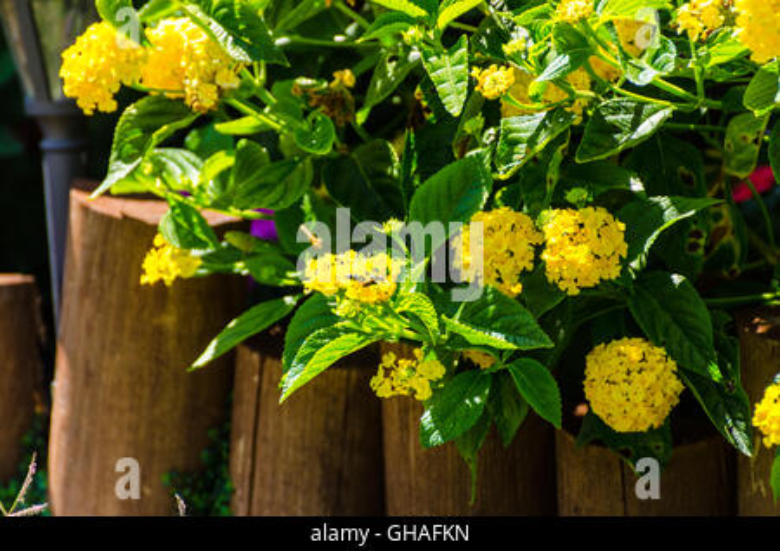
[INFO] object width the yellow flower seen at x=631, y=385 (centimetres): 4.1
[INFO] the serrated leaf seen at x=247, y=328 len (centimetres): 6.0
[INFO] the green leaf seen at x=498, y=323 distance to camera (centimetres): 62.4
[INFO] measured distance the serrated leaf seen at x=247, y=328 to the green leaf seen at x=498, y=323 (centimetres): 15.4
